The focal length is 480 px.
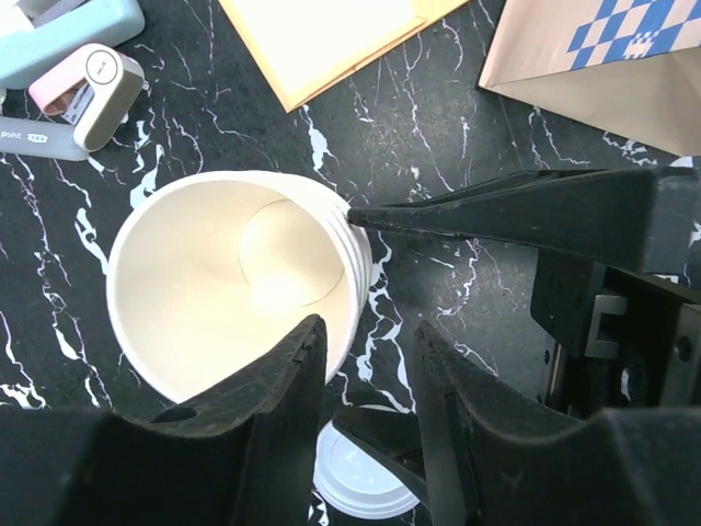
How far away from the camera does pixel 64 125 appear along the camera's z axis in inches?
12.84

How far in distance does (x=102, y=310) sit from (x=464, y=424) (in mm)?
356

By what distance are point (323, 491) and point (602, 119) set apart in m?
0.331

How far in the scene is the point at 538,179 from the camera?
177 mm

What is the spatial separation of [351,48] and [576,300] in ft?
0.752

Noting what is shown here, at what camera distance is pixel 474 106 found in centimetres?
31.5

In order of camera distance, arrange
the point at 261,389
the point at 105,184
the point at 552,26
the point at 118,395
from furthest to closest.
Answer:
the point at 118,395, the point at 105,184, the point at 552,26, the point at 261,389

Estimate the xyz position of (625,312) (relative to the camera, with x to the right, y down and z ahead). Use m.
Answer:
(0.086, 0.016, 0.143)

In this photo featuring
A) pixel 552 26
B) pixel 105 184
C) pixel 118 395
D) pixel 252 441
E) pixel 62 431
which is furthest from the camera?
pixel 118 395

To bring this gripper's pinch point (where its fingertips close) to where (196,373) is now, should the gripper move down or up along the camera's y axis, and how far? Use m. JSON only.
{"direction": "down", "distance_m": 0.021}

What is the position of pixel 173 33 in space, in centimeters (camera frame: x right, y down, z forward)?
(-11.7, -15.2, 32.0)

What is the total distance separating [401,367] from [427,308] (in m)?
0.049

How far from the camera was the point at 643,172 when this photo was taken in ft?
0.309

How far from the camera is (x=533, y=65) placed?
9.37 inches

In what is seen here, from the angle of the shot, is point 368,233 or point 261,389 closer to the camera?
point 261,389

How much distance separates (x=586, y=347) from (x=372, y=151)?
0.699ft

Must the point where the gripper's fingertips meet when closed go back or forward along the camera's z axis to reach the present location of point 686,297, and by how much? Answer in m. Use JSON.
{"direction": "back", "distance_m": 0.029}

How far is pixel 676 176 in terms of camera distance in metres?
0.090

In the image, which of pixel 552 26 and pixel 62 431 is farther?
pixel 552 26

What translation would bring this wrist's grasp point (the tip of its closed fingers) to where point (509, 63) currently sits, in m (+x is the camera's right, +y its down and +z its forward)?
(0.087, -0.135, 0.120)

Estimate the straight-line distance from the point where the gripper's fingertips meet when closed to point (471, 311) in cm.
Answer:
20.8

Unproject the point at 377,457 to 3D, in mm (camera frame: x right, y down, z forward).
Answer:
(11, 77, 185)

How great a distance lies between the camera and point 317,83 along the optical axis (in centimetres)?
31.5

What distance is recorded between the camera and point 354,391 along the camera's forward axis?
357 mm

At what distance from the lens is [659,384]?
0.418 feet

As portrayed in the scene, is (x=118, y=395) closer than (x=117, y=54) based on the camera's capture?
No

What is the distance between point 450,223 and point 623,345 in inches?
2.65
